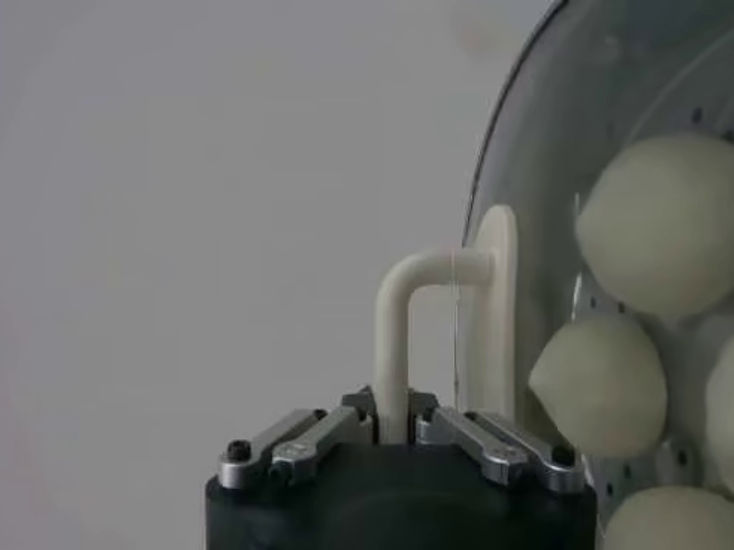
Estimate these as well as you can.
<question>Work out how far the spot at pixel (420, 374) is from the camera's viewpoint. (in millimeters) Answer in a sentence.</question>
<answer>From the viewpoint of this photo, the spot at pixel (420, 374) is 537mm away.</answer>
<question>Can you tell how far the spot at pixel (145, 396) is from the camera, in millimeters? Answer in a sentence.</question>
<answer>The distance between the lens and the spot at pixel (145, 396) is 495mm.</answer>
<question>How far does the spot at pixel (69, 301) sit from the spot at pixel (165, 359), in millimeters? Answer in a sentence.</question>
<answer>The Euclidean distance from the spot at pixel (165, 359) to the spot at pixel (69, 301) measures 113mm.</answer>
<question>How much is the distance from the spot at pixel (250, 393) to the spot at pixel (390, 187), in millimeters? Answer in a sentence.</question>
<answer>The spot at pixel (390, 187) lies at a distance from the spot at pixel (250, 393) of about 263mm.</answer>
